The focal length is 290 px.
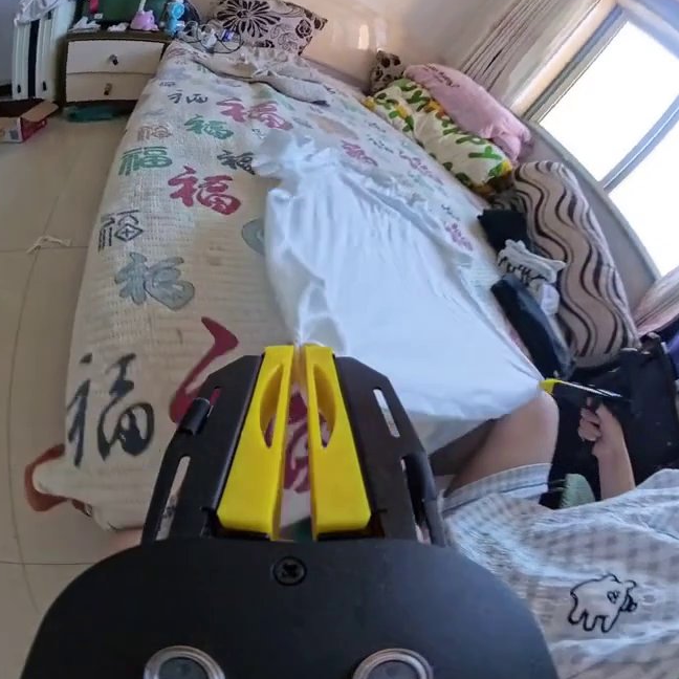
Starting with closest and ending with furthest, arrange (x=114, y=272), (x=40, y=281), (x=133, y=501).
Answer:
(x=133, y=501), (x=114, y=272), (x=40, y=281)

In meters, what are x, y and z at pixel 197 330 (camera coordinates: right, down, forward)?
(-0.135, -0.009, 0.258)

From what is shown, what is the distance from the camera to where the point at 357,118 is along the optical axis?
1.05 m

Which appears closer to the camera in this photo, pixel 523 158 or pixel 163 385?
pixel 163 385

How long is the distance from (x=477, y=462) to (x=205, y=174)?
74.7cm

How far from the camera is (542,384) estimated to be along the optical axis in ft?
2.03

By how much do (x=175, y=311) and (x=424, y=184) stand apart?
2.998 ft

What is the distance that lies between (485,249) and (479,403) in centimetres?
61.5

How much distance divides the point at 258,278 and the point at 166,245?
0.12 metres

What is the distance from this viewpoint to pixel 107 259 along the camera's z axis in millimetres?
255

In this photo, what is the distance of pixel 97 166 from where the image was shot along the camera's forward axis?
806mm

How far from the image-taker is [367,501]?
0.07 metres

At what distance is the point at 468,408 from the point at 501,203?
1427 mm

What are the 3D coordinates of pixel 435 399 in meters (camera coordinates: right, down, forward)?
(0.136, 0.083, 0.399)

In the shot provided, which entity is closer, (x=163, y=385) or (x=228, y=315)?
(x=163, y=385)

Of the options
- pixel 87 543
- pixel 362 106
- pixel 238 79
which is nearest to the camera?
pixel 87 543

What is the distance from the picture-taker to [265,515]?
0.06 meters

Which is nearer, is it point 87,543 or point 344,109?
point 87,543

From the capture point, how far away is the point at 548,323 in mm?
730

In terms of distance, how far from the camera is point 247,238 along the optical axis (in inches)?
14.70

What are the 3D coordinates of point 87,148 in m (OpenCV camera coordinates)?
(-1.092, -0.877, 0.817)

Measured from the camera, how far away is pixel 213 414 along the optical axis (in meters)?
0.08
